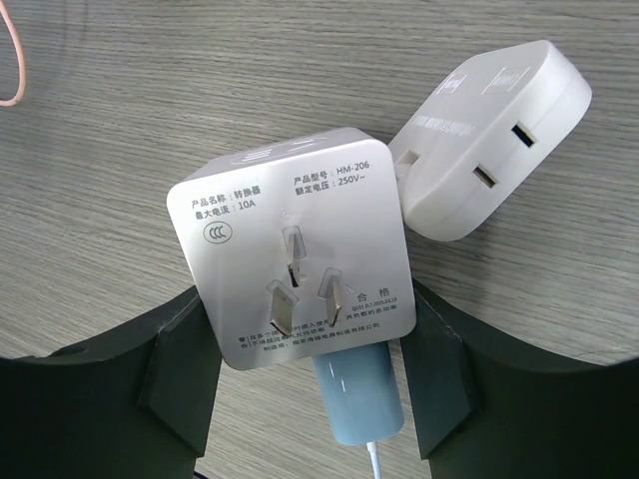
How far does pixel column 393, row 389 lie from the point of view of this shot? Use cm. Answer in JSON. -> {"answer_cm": 13.3}
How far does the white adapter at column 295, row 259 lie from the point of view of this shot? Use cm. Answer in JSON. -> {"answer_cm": 9.9}
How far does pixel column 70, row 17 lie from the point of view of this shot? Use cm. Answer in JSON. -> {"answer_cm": 21.3}
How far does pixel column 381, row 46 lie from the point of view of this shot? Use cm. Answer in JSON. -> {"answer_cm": 15.7}
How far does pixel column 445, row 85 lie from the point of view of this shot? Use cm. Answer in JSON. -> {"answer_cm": 13.5}
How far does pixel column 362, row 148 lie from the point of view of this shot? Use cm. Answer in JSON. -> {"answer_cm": 9.5}
